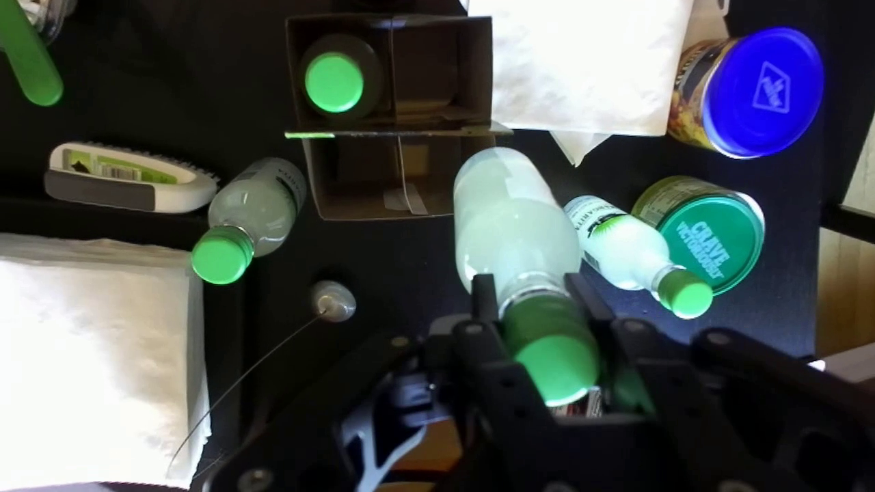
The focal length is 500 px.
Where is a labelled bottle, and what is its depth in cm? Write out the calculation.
Pixel: (619, 248)
Endpoints: (618, 288), (654, 227)
Apparent size = √((654 − 618)² + (288 − 227)²) = 71 px
Actual size ≈ 4.8 cm
Depth = focal length × actual size / apparent size = 500 × 4.8 / 71 = 33.8 cm
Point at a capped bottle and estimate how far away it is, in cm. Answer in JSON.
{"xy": [334, 81], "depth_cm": 24.4}
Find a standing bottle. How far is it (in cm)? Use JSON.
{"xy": [258, 204], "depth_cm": 29.9}
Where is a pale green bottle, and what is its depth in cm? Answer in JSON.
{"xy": [515, 225], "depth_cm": 17.8}
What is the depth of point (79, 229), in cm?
35.6
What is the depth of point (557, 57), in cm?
38.8
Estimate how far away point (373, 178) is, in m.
0.400
